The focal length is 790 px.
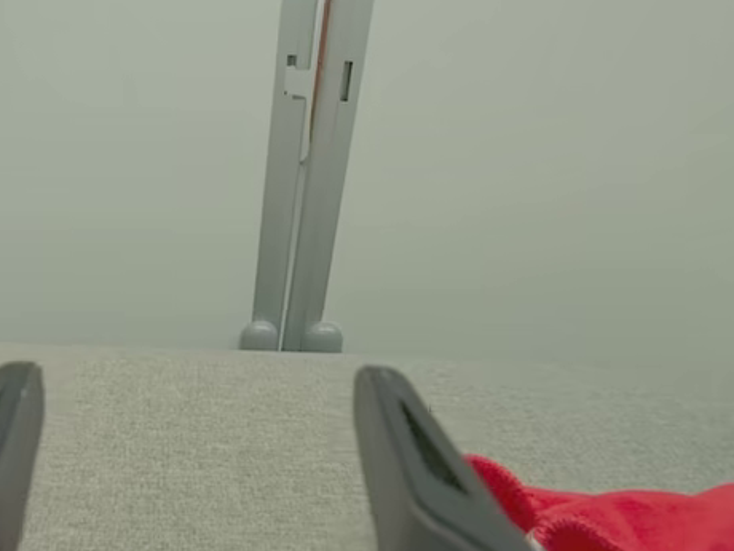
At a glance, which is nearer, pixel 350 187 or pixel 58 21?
pixel 58 21

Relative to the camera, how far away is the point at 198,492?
32.0 cm

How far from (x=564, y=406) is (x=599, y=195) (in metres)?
0.426

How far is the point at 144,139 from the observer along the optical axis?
0.703 metres

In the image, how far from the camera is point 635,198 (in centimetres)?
85.3

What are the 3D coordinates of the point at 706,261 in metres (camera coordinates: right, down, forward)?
(0.339, -0.012, 0.902)

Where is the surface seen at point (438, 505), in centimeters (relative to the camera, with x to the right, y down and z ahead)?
(0.7, 2.4, 8.3)

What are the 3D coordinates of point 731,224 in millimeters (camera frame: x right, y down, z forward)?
(357, -48, 893)

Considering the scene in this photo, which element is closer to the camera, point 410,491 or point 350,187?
point 410,491

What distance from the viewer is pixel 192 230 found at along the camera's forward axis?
74.7cm

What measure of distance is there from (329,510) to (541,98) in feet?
1.828

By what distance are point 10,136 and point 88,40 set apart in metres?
0.111

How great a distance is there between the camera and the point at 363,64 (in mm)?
734

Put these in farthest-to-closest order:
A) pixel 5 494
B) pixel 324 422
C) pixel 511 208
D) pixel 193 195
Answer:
pixel 511 208
pixel 193 195
pixel 324 422
pixel 5 494

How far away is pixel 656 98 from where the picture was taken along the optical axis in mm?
818

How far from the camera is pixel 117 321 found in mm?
758

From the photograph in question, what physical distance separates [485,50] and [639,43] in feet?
0.461

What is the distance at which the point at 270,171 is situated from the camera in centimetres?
74.8

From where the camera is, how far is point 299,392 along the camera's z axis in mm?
425

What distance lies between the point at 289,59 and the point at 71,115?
0.662 feet

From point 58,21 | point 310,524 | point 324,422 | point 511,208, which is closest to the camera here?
point 310,524

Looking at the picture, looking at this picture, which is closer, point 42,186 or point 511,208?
point 42,186

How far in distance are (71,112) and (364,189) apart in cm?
28.6
